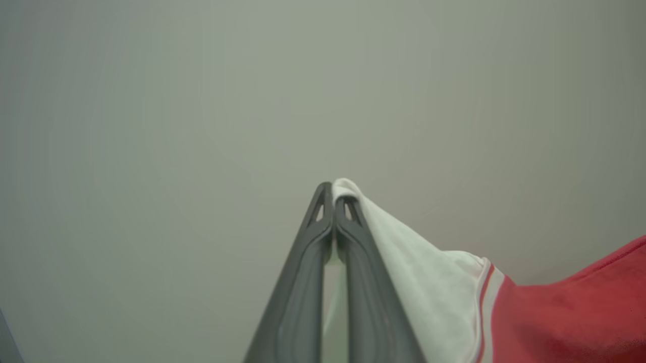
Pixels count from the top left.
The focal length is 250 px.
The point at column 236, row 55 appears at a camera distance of 39.9 centimeters.
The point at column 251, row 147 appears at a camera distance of 46.4 centimeters.
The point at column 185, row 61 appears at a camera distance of 39.4 centimeters.
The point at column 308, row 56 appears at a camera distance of 41.3 centimeters.
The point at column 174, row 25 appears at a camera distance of 38.2 centimeters.
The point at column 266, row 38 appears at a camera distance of 40.1 centimeters.
